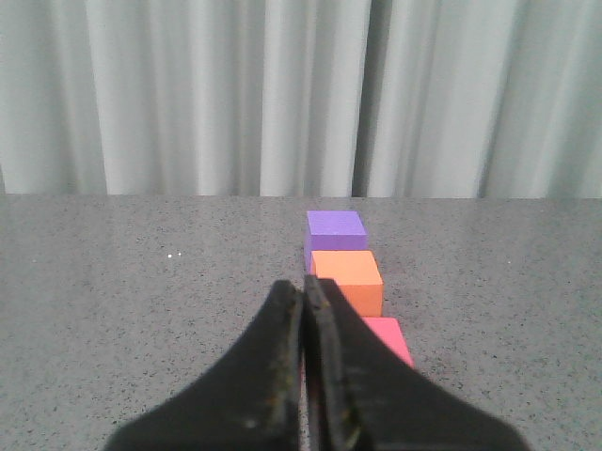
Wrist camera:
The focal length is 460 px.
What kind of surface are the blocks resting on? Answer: They are on a flat, dark grey speckled surface.
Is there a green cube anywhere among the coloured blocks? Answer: No, there isn't a green cube in view.
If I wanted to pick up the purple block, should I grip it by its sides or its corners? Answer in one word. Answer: Sides
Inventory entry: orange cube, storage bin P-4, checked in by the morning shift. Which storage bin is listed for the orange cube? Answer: The orange cube is listed in storage bin P-4.
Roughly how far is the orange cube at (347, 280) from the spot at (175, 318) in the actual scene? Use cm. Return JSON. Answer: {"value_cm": 17.3}
